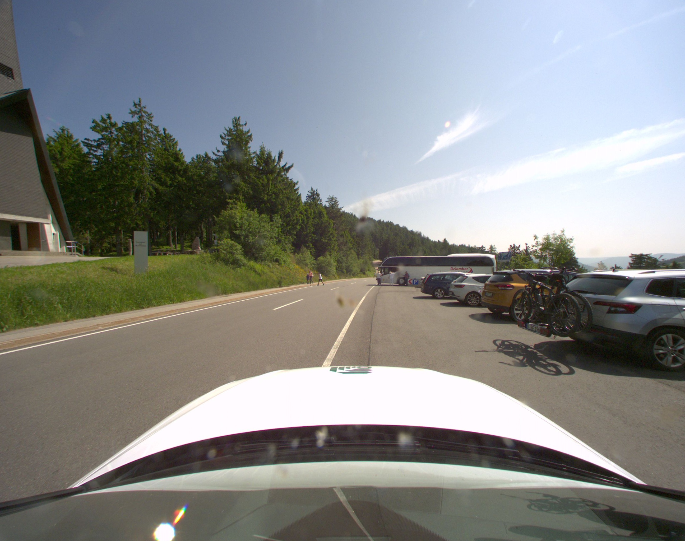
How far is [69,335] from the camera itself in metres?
6.67

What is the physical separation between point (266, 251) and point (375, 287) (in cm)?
1376

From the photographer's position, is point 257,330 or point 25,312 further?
point 25,312

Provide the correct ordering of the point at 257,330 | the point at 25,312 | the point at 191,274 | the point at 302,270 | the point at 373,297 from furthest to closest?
the point at 302,270 > the point at 191,274 > the point at 373,297 > the point at 25,312 > the point at 257,330

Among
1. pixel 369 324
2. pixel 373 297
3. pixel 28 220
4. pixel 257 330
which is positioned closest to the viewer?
pixel 257 330

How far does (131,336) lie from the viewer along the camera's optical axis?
631cm

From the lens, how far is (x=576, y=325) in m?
4.09

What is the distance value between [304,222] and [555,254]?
44039mm

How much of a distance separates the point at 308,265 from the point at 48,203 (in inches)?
1333

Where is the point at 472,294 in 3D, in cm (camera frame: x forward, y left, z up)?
(1123, -548, -109)

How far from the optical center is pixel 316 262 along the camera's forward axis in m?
51.8

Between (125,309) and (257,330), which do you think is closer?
(257,330)

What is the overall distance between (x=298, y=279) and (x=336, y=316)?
84.8 ft

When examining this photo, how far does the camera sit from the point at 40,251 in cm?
2189

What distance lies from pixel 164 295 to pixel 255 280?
10.1 metres

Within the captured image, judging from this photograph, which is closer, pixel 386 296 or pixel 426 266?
pixel 386 296

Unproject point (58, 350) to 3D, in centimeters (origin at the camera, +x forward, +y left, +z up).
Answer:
(530, 598, -165)

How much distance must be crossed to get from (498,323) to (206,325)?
853cm

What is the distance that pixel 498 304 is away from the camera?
8.01 m

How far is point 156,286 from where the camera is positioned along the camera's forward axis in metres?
12.9

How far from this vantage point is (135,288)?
11525 mm

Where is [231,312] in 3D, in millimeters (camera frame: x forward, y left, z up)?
(10146, 4605, -1683)

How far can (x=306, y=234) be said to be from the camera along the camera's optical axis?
5494 cm
